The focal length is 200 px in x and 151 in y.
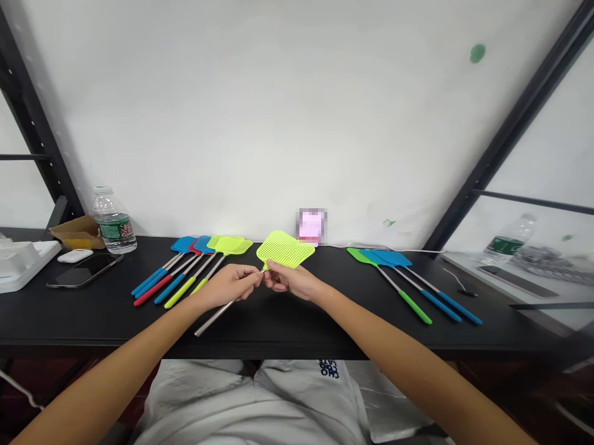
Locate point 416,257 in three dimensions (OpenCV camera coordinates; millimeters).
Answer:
(402, 156, 715)

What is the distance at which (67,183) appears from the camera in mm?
474

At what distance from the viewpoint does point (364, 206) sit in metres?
0.64

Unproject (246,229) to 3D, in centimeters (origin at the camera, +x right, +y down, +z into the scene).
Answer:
(-16.6, 2.9, 61.8)

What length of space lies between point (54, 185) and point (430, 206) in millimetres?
1092

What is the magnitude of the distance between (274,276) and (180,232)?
15.70 inches

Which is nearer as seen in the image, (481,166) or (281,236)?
(281,236)

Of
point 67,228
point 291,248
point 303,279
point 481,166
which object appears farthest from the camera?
point 481,166

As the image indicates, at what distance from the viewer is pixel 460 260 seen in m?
0.73

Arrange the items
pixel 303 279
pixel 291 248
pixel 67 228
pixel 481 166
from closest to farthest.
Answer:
pixel 303 279
pixel 291 248
pixel 67 228
pixel 481 166

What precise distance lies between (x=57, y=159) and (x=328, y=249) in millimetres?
819

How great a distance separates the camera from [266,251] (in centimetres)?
38.9

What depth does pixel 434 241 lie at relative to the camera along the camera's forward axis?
73.1 centimetres

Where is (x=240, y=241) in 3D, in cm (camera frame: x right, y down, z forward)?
(-18.1, 8.0, 60.5)

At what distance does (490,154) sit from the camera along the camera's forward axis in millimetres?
578

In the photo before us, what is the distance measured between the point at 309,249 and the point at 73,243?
0.61 meters

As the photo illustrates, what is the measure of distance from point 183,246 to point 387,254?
0.64 m

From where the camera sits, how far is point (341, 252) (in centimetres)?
66.5

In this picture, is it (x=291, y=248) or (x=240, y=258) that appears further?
(x=240, y=258)

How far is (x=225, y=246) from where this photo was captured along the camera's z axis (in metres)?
0.56

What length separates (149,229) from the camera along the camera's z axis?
590 mm

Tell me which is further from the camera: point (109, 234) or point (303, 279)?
point (109, 234)

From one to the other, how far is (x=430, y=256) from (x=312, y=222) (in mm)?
475
